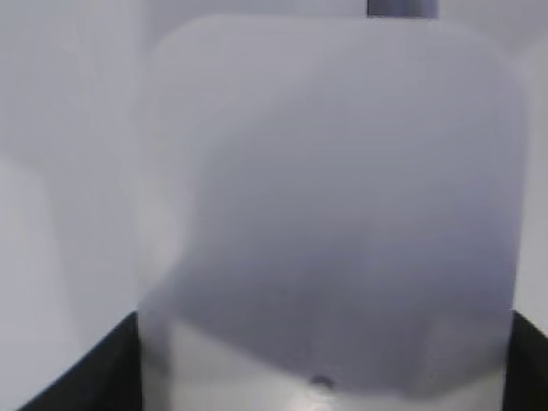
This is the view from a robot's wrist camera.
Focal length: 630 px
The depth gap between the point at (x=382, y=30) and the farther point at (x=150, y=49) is 0.064 m.
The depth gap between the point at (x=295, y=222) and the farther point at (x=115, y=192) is 0.066 m.
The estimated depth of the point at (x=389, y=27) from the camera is 0.099 m.
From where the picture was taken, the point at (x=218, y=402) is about 0.110 m away.
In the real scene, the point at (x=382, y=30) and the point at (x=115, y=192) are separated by 0.094 m, point to point.
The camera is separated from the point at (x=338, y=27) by 0.099 m.
